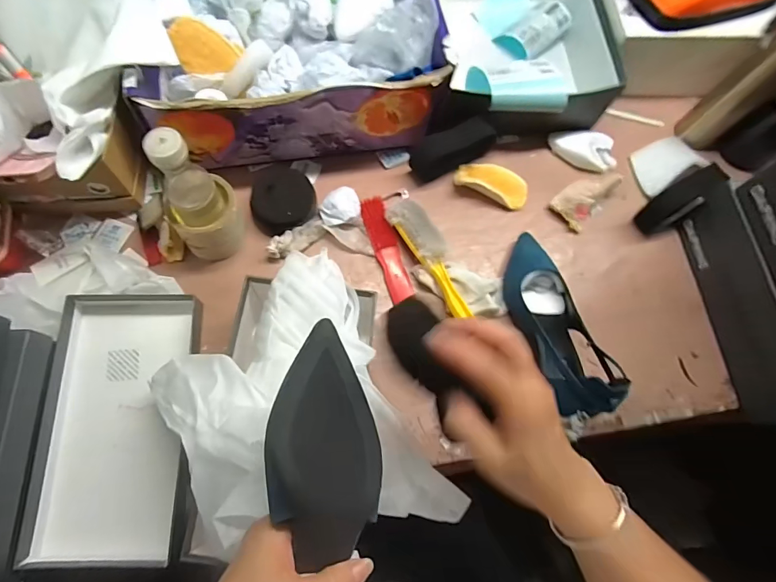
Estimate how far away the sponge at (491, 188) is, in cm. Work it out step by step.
Opposite edges: (458, 168), (527, 200)
Actual span ≈ 11.0 cm
Span in the image = sqrt((527 - 458)^2 + (200 - 168)^2) = 76 px
Focal length ≈ 420 px
Distance = focal length * actual span / span in the image = 420 * 11.0 / 76 = 60.8 cm
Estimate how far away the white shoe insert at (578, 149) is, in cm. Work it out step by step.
Opposite edges: (548, 145), (613, 145)
Actual span ≈ 10.0 cm
Span in the image = 613 - 548 = 65 px
Distance = focal length * actual span / span in the image = 420 * 10.0 / 65 = 64.6 cm
